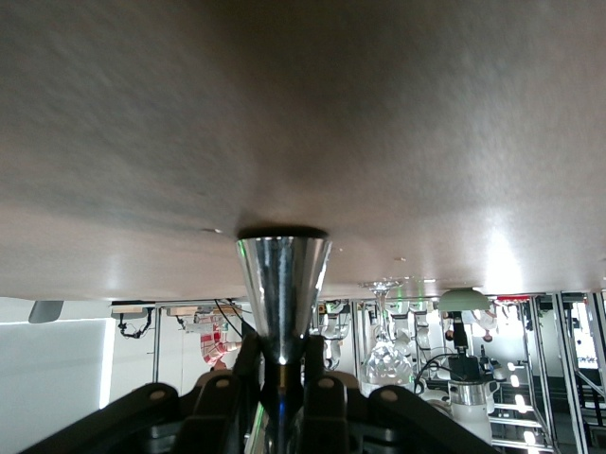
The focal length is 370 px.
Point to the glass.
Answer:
(386,355)

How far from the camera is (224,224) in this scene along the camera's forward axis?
13.4 cm

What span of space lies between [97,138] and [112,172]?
1.7 centimetres

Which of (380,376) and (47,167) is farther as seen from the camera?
(380,376)

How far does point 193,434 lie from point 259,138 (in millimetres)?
71

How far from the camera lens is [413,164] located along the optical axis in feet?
0.264

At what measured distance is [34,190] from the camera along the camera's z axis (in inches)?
3.53

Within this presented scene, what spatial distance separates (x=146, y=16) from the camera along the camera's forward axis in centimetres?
3.8

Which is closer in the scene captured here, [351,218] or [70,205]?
[70,205]

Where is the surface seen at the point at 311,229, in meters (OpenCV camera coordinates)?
(0.002, -0.001, 0.145)

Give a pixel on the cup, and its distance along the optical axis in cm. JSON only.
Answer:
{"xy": [283, 284], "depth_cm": 13.8}

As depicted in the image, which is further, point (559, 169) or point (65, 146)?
point (559, 169)

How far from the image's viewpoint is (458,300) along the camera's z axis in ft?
3.091

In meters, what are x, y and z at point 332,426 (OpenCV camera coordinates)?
(0.007, 0.048, 0.090)

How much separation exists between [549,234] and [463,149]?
13.2cm

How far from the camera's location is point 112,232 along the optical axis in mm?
141

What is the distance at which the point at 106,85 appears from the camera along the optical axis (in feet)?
0.161

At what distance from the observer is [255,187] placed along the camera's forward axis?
0.093 meters
